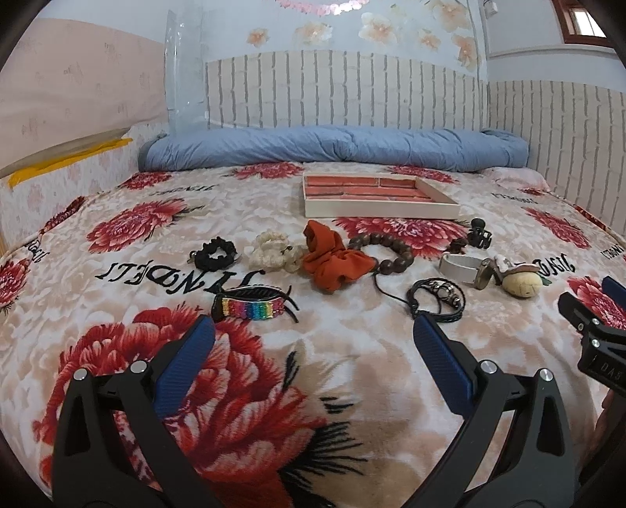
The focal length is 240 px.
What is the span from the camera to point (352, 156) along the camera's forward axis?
0.935 metres

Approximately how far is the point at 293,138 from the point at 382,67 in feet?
2.596

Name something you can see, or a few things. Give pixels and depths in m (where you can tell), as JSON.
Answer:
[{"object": "rainbow clip", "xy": [252, 306], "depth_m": 0.212}, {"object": "tray", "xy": [375, 199]}]

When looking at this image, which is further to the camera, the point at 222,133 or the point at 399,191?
the point at 222,133

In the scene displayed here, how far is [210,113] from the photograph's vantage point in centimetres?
118.9

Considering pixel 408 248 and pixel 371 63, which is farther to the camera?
pixel 371 63

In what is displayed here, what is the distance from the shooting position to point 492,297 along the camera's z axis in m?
0.232

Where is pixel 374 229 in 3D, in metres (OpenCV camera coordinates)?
(0.104, -0.034, 0.399)

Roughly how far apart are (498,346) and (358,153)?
905 millimetres

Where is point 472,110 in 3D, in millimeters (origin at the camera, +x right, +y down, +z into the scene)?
(1066, -930, 1154)

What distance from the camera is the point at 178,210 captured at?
1.561 feet

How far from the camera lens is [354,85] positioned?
114.0cm

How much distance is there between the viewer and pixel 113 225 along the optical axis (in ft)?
1.403

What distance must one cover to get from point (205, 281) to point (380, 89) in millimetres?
1406

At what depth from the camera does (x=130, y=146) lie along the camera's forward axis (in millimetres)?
820

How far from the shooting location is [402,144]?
92.4 centimetres

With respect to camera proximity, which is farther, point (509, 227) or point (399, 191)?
point (399, 191)

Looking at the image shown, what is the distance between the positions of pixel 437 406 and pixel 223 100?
1.554 metres
